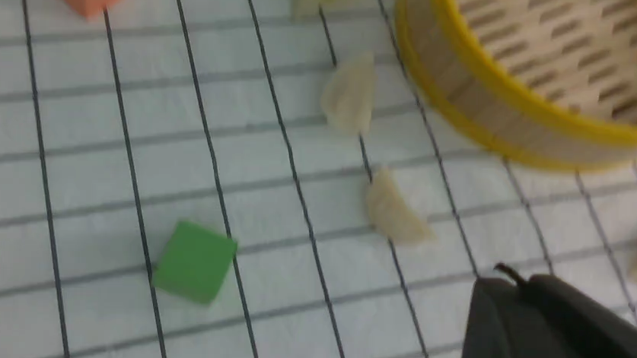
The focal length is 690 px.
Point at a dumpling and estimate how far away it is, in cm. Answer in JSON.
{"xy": [394, 220], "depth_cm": 43.4}
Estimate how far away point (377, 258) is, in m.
0.422
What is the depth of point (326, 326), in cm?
39.7
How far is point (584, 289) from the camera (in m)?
0.441
